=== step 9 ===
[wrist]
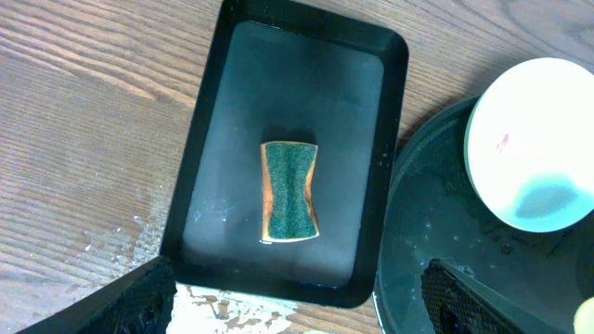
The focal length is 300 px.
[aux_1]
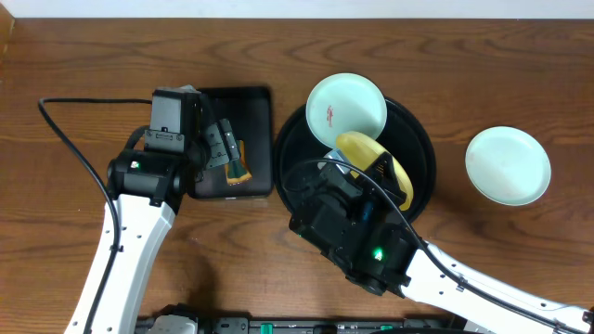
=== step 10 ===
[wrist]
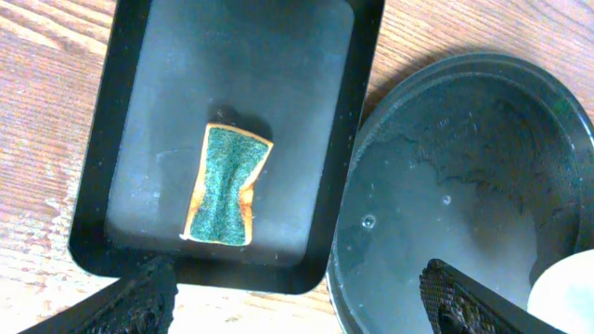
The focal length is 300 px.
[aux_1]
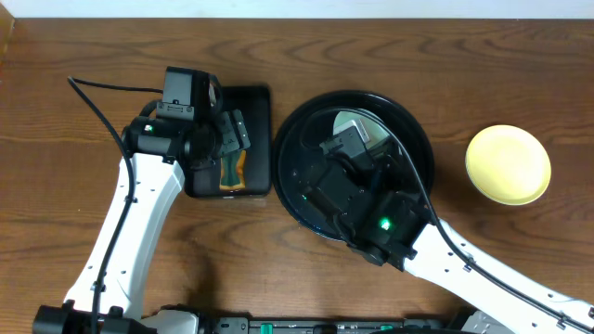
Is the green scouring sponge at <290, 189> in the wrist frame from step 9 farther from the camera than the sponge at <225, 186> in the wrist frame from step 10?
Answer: yes
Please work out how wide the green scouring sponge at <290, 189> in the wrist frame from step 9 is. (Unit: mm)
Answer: 46
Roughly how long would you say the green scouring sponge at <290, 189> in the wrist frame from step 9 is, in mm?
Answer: 93
